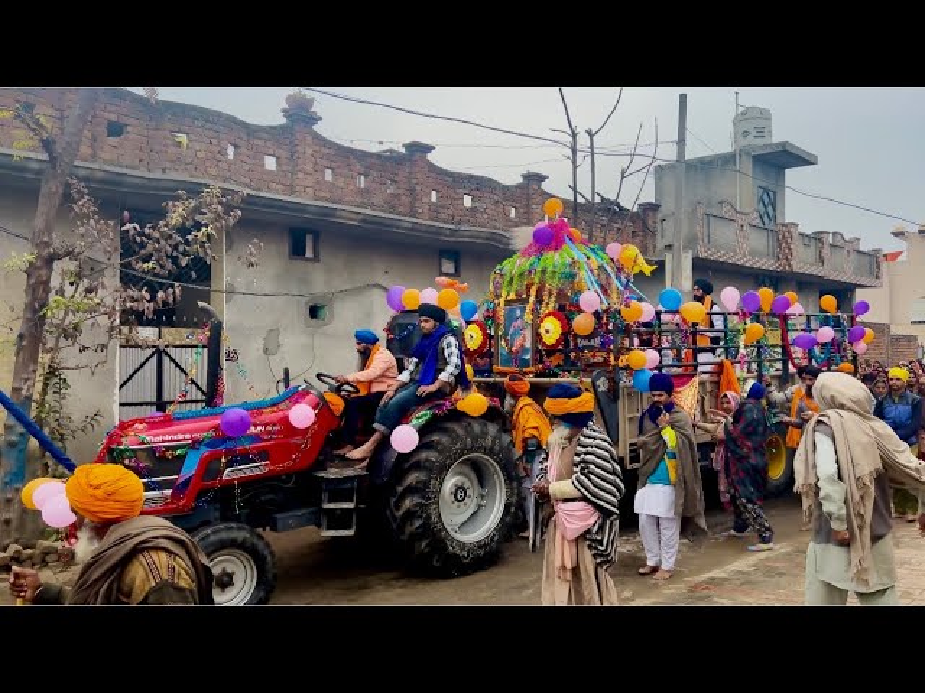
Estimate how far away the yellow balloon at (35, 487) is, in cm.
370.3
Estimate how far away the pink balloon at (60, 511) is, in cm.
340.4
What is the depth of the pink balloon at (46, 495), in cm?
357.3
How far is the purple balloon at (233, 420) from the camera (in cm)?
502.7
